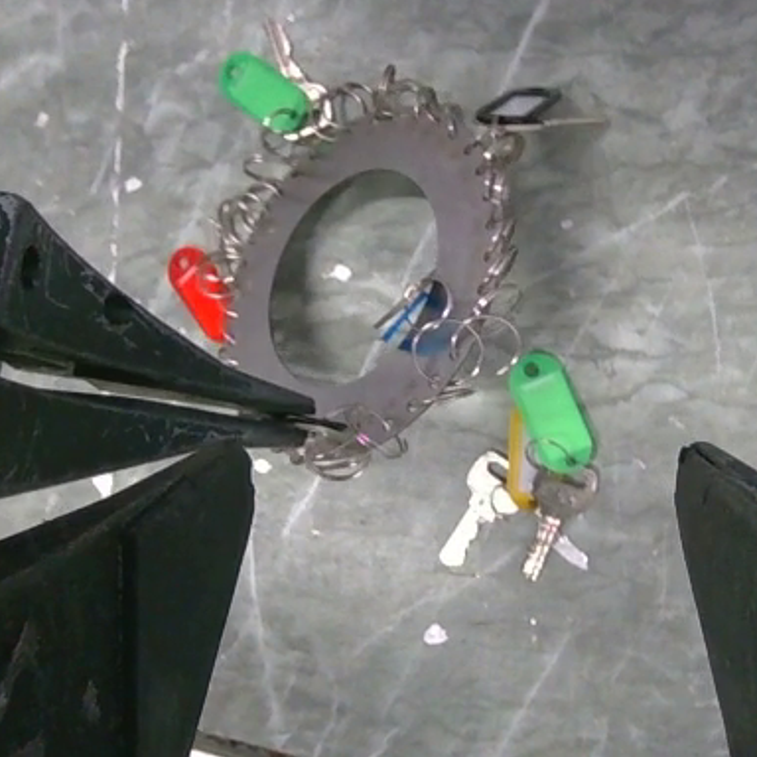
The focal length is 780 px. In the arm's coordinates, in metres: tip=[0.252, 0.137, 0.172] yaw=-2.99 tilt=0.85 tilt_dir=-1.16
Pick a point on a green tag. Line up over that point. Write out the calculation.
Green tag: pixel (257, 89)
Going straight down, the gripper lands at: (601, 377)
Offset right in the image ≈ -0.143 m
Offset up in the image ≈ 0.117 m
Image right, in the arm's axes = (cos(yaw), sin(yaw)) = (cos(-2.99), sin(-2.99)) = (-0.989, -0.151)
Image up, in the arm's axes = (-sin(yaw), cos(yaw)) = (0.151, -0.989)
Move = offset right · image right + offset up · image up = -0.143 · (-0.989, -0.151) + 0.117 · (0.151, -0.989) = (0.159, -0.094) m
Target = tip + move = (0.252, 0.137) + (0.159, -0.094) = (0.411, 0.043) m
Length of the move = √(0.159² + (-0.094)²) = 0.185 m
Lined up before moving (within 0.02 m)? 0.185 ≥ 0.02, so no
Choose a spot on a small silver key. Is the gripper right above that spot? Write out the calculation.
Small silver key: pixel (560, 495)
Going straight down, the gripper lands at: (601, 377)
Offset right in the image ≈ -0.015 m
Offset up in the image ≈ -0.047 m
Image right, in the arm's axes = (cos(yaw), sin(yaw)) = (cos(-2.99), sin(-2.99)) = (-0.989, -0.151)
Image up, in the arm's axes = (-sin(yaw), cos(yaw)) = (0.151, -0.989)
Move = offset right · image right + offset up · image up = -0.015 · (-0.989, -0.151) + (-0.047) · (0.151, -0.989) = (0.008, 0.049) m
Target = tip + move = (0.252, 0.137) + (0.008, 0.049) = (0.260, 0.186) m
Length of the move = √(0.008² + 0.049²) = 0.050 m
Lined up (within 0.02 m)? 0.050 ≥ 0.02, so no
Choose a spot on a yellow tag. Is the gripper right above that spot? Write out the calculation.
Yellow tag: pixel (521, 476)
Going straight down, the gripper lands at: (601, 377)
Offset right in the image ≈ -0.032 m
Offset up in the image ≈ -0.041 m
Image right, in the arm's axes = (cos(yaw), sin(yaw)) = (cos(-2.99), sin(-2.99)) = (-0.989, -0.151)
Image up, in the arm's axes = (-sin(yaw), cos(yaw)) = (0.151, -0.989)
Move = offset right · image right + offset up · image up = -0.032 · (-0.989, -0.151) + (-0.041) · (0.151, -0.989) = (0.025, 0.045) m
Target = tip + move = (0.252, 0.137) + (0.025, 0.045) = (0.277, 0.182) m
Length of the move = √(0.025² + 0.045²) = 0.051 m
Lined up (within 0.02 m)? 0.051 ≥ 0.02, so no
